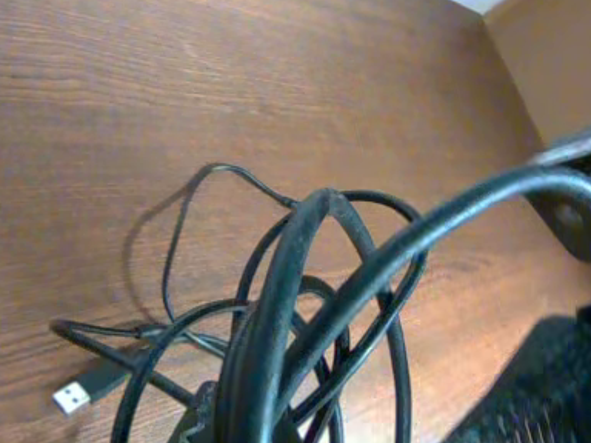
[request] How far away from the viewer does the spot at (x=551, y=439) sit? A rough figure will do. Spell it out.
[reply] Seventeen centimetres.
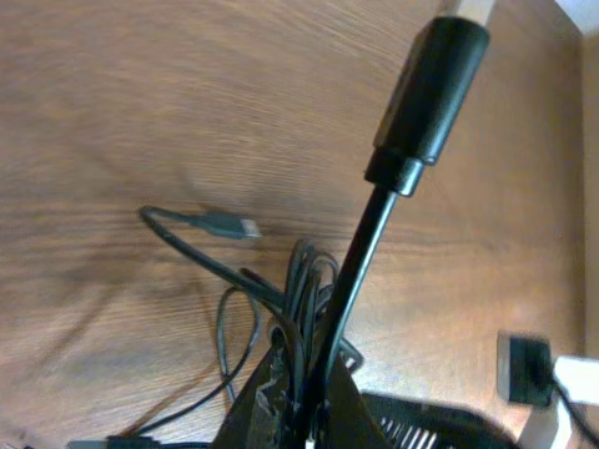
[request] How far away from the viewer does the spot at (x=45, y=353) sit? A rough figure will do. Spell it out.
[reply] Nineteen centimetres.
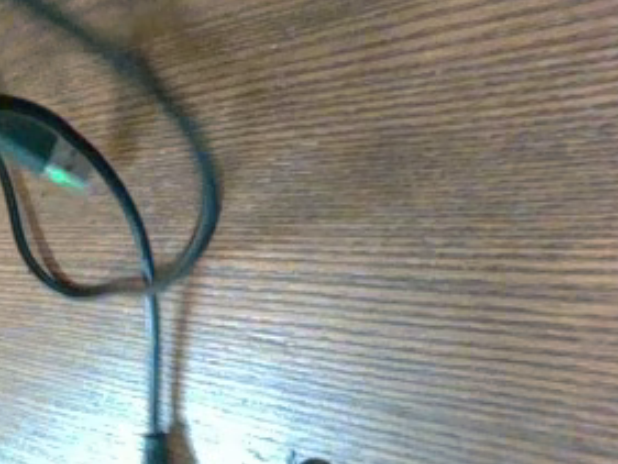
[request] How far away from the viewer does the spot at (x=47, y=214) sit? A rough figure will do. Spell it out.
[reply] Twenty-two centimetres.
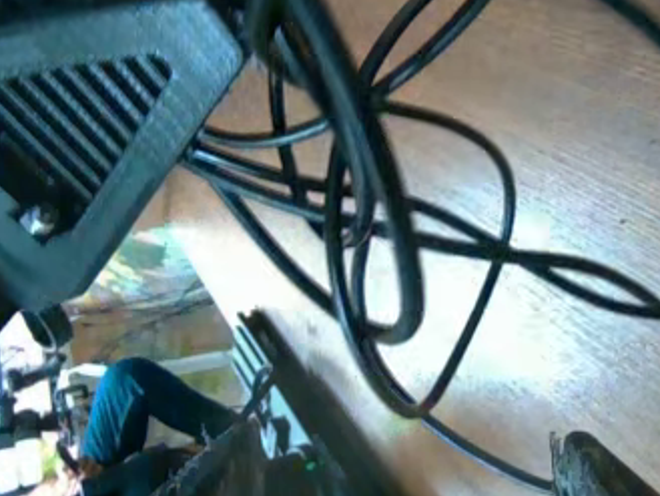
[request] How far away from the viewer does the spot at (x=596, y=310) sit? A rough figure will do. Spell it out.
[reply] Twenty-six centimetres.
